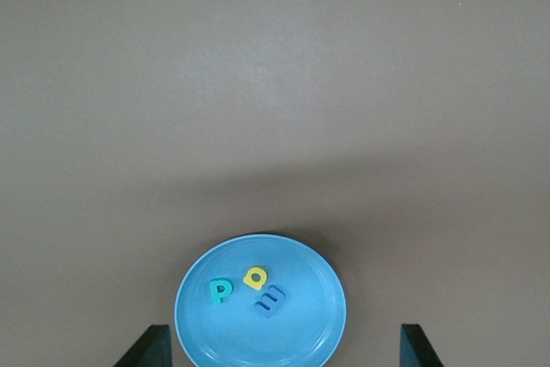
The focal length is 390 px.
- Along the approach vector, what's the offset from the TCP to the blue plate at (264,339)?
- 0.298m
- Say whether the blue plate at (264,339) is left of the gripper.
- yes
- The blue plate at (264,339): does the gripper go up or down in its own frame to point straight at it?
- down
